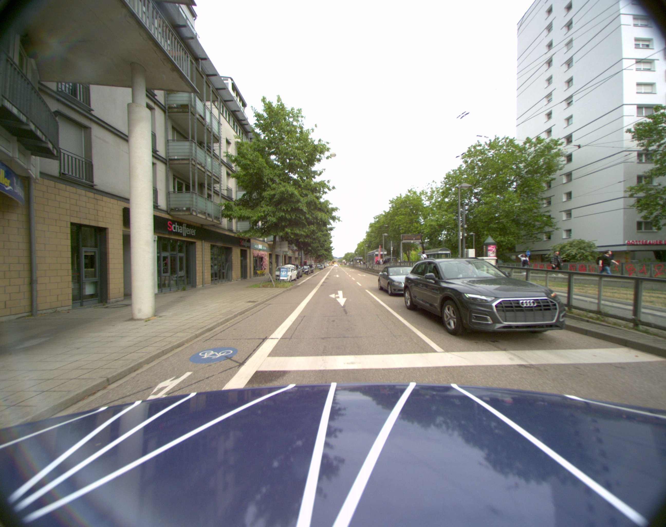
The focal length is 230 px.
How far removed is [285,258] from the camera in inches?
1602

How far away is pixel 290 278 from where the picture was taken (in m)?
20.8

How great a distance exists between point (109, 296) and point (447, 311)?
39.7 feet

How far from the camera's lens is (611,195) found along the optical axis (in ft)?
95.8

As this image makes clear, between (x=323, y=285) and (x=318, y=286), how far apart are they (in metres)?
0.67

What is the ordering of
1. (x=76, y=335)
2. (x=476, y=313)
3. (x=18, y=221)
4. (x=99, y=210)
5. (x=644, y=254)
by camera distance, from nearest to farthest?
(x=476, y=313) → (x=76, y=335) → (x=18, y=221) → (x=99, y=210) → (x=644, y=254)

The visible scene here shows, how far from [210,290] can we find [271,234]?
5208 millimetres

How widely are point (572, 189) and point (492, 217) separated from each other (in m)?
11.6

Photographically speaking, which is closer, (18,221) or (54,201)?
(18,221)

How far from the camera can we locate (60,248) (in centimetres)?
762

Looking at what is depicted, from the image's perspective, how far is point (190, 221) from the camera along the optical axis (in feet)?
45.3

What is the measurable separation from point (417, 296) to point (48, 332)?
9561 millimetres

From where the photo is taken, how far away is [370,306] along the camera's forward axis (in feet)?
31.9

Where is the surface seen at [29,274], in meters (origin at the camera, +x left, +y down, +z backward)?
(8.83, 0.26, -6.77)

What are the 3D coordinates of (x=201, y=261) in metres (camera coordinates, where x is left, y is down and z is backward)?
(8.83, -0.33, -15.58)

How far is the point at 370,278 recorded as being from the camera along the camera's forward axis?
27920 millimetres

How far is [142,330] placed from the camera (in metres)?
5.92

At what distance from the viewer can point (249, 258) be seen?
2385 cm

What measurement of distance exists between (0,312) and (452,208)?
157 feet

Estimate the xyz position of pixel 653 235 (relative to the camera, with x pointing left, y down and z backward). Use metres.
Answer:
(-38.67, -3.76, -28.36)

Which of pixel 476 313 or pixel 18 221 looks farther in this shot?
pixel 18 221

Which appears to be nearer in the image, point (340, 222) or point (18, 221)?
point (18, 221)

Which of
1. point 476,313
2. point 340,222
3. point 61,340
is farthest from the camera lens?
point 340,222
